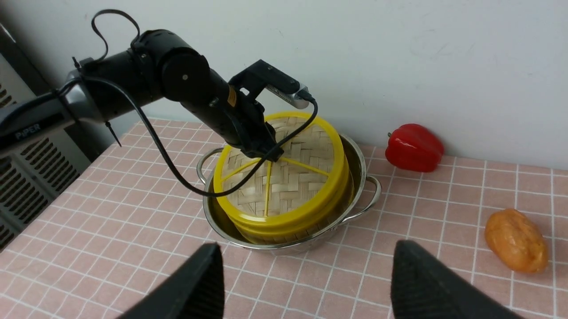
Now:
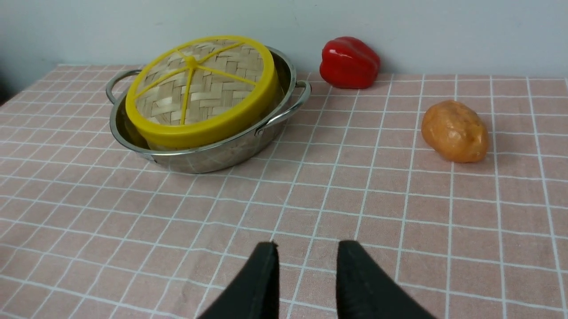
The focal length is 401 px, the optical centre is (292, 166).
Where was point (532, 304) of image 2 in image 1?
out of view
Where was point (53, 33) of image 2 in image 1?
hidden
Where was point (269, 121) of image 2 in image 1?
[343, 220]
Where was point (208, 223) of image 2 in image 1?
[289, 308]
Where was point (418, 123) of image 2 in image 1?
[480, 219]
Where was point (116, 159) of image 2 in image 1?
[204, 229]
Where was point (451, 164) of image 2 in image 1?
[512, 270]
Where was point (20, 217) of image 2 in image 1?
[127, 283]
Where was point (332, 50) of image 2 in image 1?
[398, 139]
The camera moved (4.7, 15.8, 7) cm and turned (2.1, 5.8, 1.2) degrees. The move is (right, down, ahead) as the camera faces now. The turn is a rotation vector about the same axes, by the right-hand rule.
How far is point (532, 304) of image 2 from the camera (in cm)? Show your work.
Same point in image 1: out of view, so can't triangulate
Depth by eye: about 36.0 cm
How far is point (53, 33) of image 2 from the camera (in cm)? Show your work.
Same point in image 1: hidden, so can't triangulate
Depth by eye: about 89.5 cm
